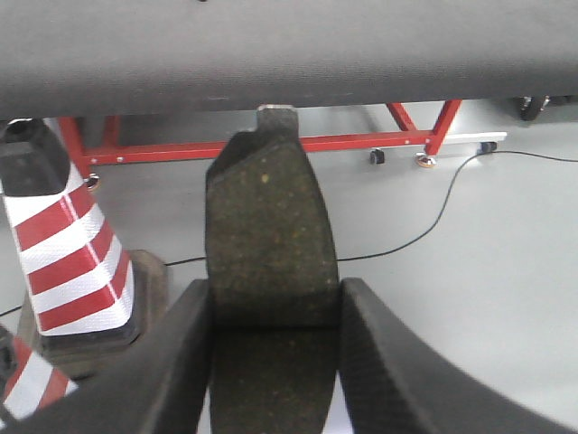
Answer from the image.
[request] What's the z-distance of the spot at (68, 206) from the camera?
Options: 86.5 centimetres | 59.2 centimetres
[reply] 86.5 centimetres
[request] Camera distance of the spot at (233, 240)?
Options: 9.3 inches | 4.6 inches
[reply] 4.6 inches
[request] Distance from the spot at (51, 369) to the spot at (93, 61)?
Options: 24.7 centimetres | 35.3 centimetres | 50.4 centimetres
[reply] 50.4 centimetres
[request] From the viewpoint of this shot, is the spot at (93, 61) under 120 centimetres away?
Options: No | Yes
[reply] Yes
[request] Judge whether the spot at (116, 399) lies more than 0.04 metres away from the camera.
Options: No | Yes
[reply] Yes
